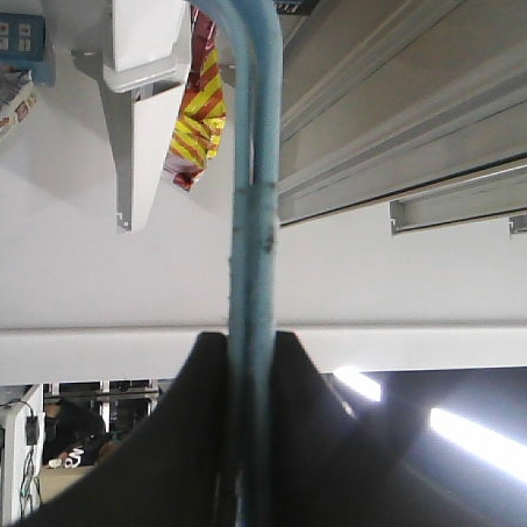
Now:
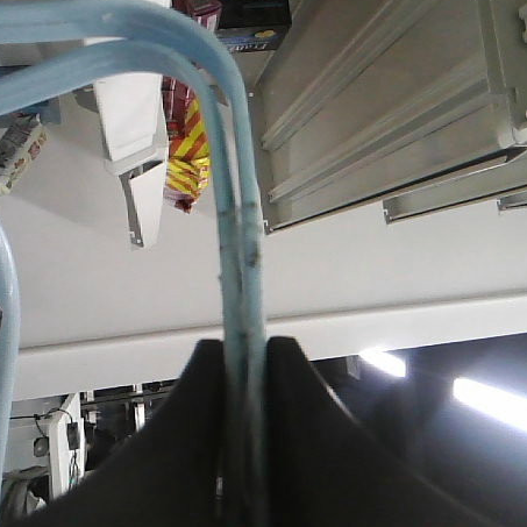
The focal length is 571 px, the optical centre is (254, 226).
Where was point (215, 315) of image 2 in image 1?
[197, 316]
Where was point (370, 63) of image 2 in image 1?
[415, 38]
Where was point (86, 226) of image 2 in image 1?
[70, 202]
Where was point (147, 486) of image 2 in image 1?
on the gripper
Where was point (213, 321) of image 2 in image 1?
[194, 322]
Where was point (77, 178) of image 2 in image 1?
[66, 150]
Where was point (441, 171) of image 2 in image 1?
[502, 157]
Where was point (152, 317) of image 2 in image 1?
[132, 309]
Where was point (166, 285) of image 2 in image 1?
[150, 276]
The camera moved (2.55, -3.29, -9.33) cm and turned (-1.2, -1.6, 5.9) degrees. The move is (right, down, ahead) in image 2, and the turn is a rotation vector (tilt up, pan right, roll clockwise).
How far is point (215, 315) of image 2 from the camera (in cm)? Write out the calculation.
In image 1: (197, 316)
Lens distortion: small
With the camera's turn undone = (197, 316) rotated by (1.2, 1.6, -5.9) degrees = (222, 308)
Disparity in x = 222 - 215 = 7 px, too small to triangulate
Depth by eye ≈ 131.9 cm
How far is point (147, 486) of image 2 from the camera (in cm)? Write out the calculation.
In image 1: it moves with the camera, so can't triangulate
Depth by eye ≈ 6.4 cm
